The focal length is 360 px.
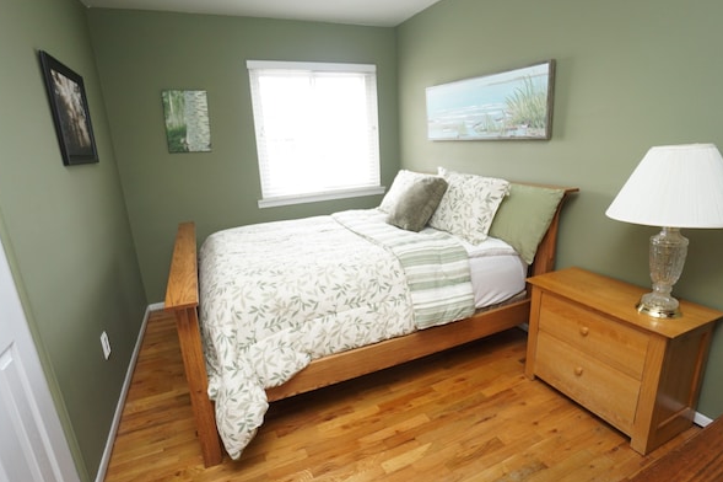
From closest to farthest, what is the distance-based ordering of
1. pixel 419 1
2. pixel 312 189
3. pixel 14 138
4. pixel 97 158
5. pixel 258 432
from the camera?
pixel 14 138, pixel 258 432, pixel 97 158, pixel 419 1, pixel 312 189

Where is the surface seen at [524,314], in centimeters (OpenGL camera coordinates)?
(106, -48, -238)

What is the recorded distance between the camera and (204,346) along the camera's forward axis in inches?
70.1

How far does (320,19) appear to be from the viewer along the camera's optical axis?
3.25 metres

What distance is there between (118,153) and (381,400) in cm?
280

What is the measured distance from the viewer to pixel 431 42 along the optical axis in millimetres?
3198

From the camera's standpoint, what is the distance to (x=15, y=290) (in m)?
1.17

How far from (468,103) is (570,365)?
1.96 metres

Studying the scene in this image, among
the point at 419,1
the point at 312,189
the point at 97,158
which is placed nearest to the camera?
the point at 97,158

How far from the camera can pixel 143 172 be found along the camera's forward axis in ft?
9.95

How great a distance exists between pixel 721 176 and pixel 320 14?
2.99m

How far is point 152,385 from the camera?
7.30 ft

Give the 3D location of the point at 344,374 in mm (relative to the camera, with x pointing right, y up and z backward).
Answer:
(-90, -694, -1890)

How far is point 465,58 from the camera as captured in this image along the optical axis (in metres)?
2.86

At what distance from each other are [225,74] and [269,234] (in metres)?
1.53

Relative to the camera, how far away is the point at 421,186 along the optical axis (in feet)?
8.64

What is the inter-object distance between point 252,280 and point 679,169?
6.03ft

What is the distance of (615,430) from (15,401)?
7.84 ft

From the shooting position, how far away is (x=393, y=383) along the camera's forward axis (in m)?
2.16

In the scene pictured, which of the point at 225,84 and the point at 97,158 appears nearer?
the point at 97,158

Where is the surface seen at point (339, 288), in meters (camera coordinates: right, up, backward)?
(-0.11, -0.24, -1.86)

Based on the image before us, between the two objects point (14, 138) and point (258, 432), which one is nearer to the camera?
point (14, 138)

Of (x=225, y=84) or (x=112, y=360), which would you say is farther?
(x=225, y=84)
